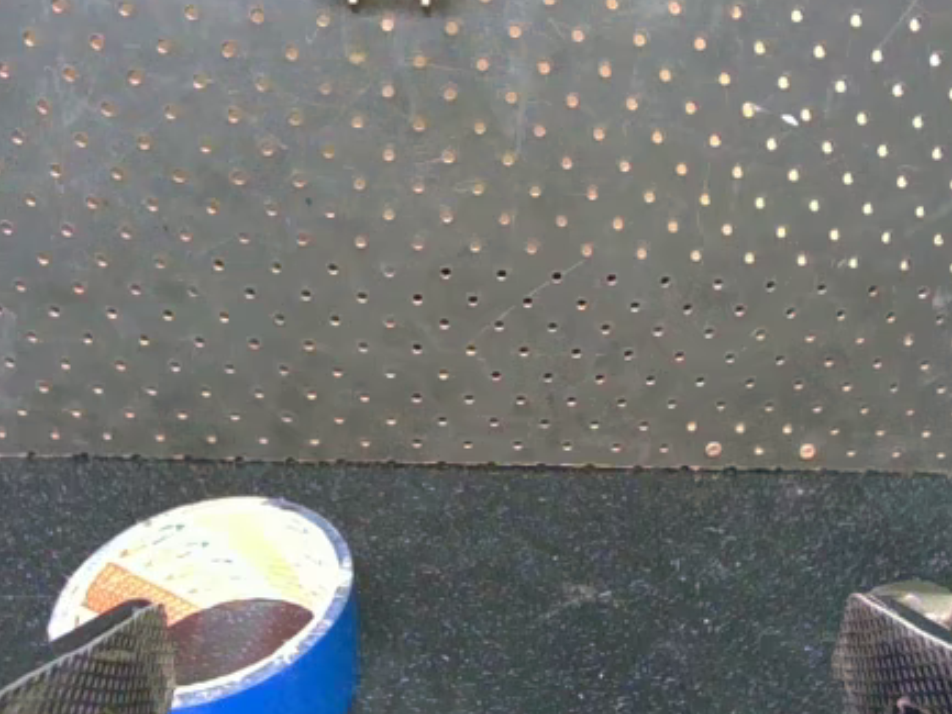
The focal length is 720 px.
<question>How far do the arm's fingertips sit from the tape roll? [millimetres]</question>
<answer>213 mm</answer>
